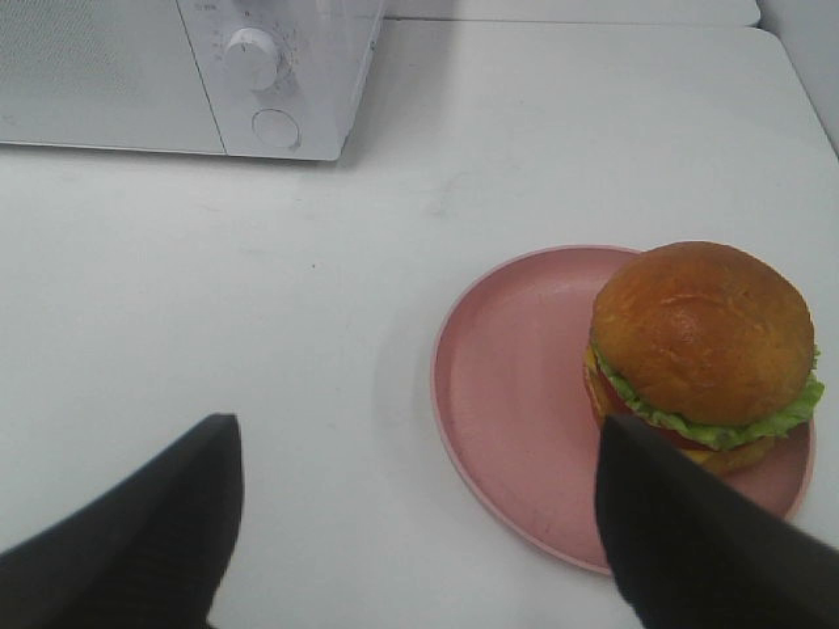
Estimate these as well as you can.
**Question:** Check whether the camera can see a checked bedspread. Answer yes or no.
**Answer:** no

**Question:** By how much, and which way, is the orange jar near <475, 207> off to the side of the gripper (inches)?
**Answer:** not found

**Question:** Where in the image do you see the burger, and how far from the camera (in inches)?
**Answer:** <702, 346>, 12.3 in

